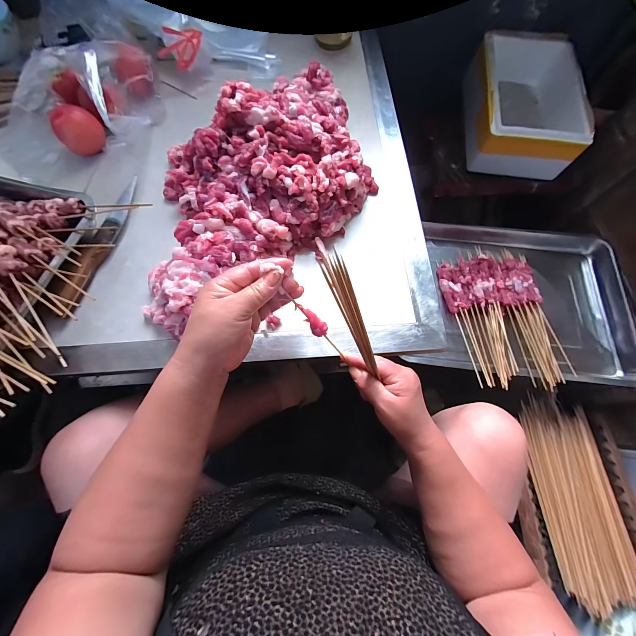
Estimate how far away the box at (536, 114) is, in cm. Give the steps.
Edge pixels: (530, 32), (530, 179)
True span ≈ 38.1 cm
Span in pixels = 179 - 32 = 147 px
Focal length ≈ 280 px
Depth = focal length × true span / span in pixels = 280 × 38.1 / 147 = 72.6 cm
